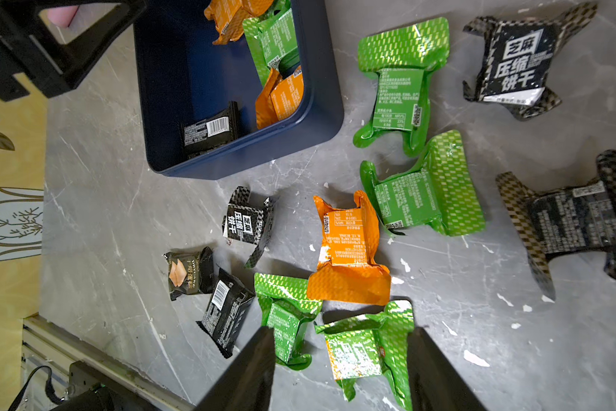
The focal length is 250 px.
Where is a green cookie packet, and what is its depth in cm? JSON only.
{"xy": [427, 195], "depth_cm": 17.9}
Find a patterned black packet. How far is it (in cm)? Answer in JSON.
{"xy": [522, 45], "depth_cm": 14.6}
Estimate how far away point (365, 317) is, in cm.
20.3
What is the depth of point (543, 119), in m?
0.167
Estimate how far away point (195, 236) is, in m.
0.299
